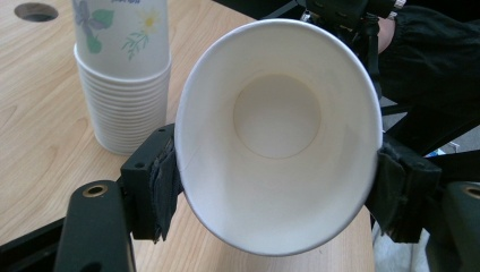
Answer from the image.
The physical width of the held cup near (277,180) comes out to 7.0 cm.
The estimated depth of the held cup near (277,180) from the camera is 12.1 cm.
